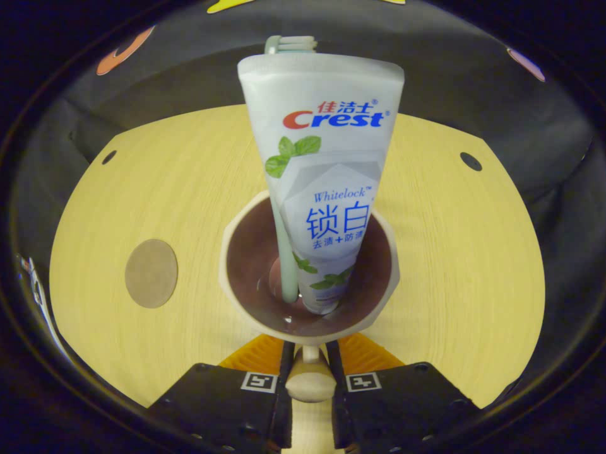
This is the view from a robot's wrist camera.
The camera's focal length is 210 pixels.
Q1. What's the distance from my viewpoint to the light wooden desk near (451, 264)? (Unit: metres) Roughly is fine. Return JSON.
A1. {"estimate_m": 0.18}

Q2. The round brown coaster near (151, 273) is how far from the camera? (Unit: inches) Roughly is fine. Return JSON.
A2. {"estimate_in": 7}

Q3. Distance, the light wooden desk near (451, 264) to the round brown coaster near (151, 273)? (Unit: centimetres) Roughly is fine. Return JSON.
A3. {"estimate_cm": 35}

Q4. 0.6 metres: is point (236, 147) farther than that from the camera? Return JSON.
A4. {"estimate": false}

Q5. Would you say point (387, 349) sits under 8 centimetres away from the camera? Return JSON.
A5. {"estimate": false}

